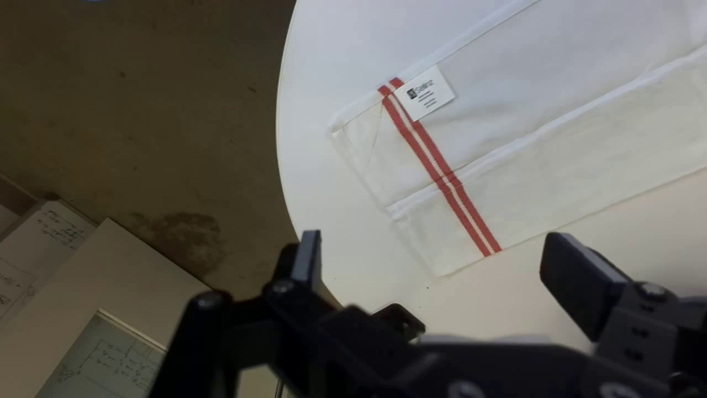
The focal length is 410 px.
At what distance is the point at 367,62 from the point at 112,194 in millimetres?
1417

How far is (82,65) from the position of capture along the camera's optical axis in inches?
48.34

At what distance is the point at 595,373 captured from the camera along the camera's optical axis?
3.04 inches

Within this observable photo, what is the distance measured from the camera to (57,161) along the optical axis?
1430mm

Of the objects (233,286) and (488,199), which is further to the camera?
(233,286)

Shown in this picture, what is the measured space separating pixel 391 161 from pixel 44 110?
4.500ft

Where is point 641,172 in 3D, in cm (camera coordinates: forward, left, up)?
(47.2, -33.3, 3.2)

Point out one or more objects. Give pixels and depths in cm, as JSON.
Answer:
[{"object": "white label", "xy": [430, 94], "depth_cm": 42.9}]

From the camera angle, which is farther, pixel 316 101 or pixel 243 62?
pixel 243 62

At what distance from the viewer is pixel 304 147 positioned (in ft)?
1.55

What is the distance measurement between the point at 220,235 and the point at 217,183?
0.812 feet

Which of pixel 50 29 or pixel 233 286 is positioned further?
pixel 233 286

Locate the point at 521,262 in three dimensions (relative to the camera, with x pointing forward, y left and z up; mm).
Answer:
(556, -229, -86)

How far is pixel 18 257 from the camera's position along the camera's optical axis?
4.335 feet

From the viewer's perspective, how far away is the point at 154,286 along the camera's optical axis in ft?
5.17

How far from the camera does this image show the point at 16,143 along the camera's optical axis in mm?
1402

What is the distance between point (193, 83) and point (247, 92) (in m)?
0.17

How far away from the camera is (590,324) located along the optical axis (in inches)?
5.19
